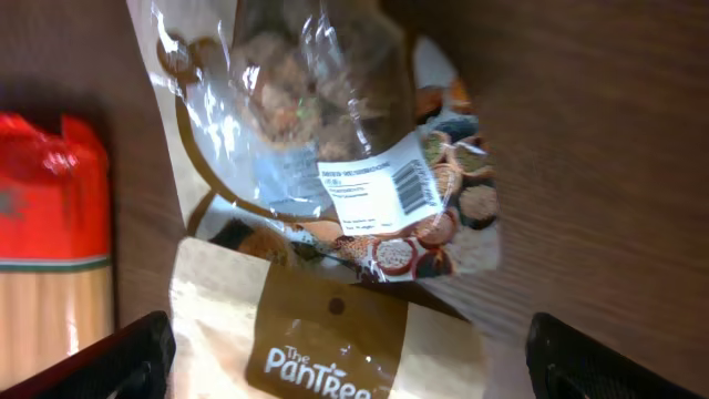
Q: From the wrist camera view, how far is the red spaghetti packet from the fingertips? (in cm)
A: 15.0
